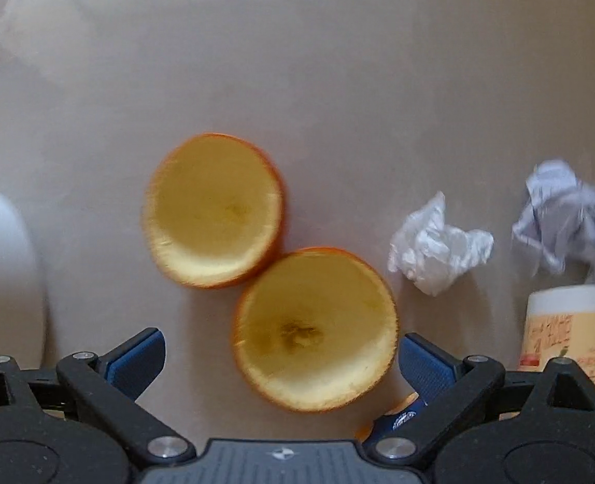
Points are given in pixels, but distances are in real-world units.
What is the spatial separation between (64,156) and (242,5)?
0.169 meters

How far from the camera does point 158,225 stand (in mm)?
179

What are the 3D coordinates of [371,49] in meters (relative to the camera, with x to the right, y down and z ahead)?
(0.047, -0.120, 0.215)

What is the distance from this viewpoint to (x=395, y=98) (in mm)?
207

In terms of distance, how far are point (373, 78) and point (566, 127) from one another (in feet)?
0.420

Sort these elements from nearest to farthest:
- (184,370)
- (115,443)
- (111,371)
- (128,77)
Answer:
1. (115,443)
2. (111,371)
3. (184,370)
4. (128,77)

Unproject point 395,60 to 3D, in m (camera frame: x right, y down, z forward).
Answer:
(0.061, -0.110, 0.211)

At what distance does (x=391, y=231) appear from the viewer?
0.196 meters

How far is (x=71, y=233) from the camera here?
225 millimetres

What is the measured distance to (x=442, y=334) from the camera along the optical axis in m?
0.188

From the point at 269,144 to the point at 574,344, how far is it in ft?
0.627

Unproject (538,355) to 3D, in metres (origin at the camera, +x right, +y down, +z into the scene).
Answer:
(0.116, 0.054, 0.151)

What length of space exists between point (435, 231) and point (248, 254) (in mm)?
91

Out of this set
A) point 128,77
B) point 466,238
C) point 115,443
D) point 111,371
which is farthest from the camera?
point 128,77

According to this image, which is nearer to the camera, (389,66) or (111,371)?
(111,371)

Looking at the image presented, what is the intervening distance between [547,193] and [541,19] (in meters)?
0.145

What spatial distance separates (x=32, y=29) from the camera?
0.279 meters

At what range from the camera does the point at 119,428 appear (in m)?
0.059

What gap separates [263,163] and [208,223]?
1.62 inches

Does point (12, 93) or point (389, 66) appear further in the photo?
point (12, 93)

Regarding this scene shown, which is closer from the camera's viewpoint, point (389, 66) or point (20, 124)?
point (389, 66)

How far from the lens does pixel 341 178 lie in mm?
204

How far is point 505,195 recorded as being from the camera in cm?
18.9
